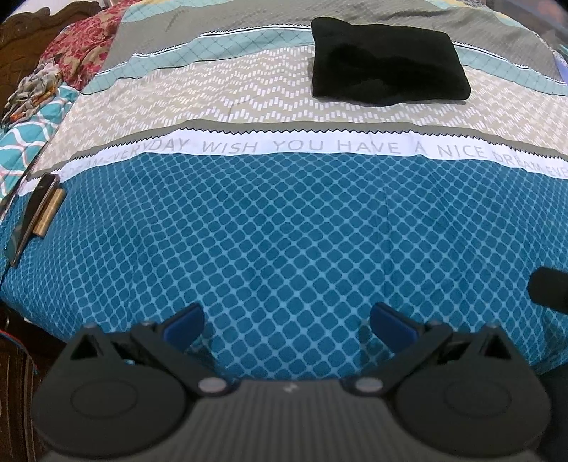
[request] Guess how far the spot at x=297, y=68 is from the lens.
[reply] About 39 cm
[request] Order the spot at x=323, y=62 and the spot at x=464, y=197 by distance to the camera: which is closest?
[reply] The spot at x=464, y=197
[request] How much distance separates the camera from the spot at x=324, y=246?
[reply] About 21 cm
[request] Depth reading at the spot at x=438, y=298?
[reply] About 17 cm
[request] distance camera the spot at x=245, y=133
[reply] About 30 cm
[request] depth from camera for the spot at x=344, y=129
[reply] About 29 cm
